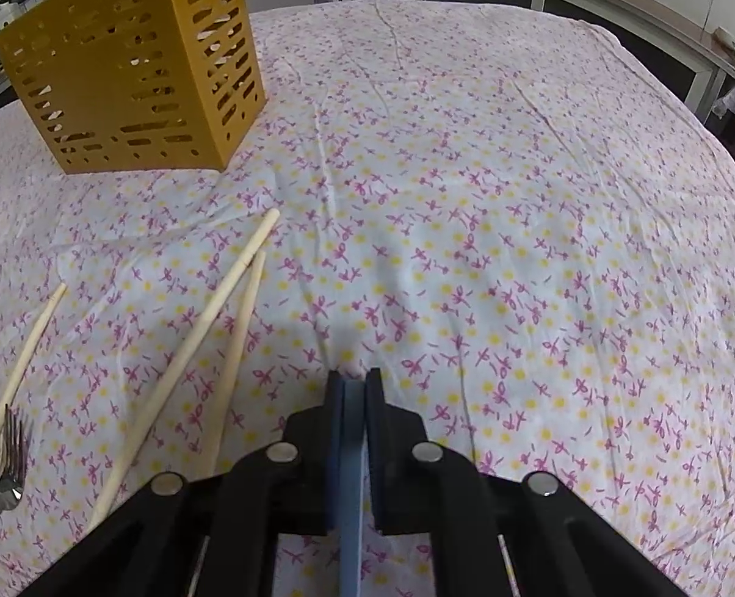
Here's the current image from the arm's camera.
In this picture, how far from the camera is the spot at pixel (353, 16)? Answer: 31.2 centimetres
From where this photo was taken, how far away is the spot at pixel (383, 361)? Answer: 13.6 centimetres
Kindly provide the distance between the spot at pixel (651, 212) and the spot at pixel (389, 241). Answer: 15.7 centimetres
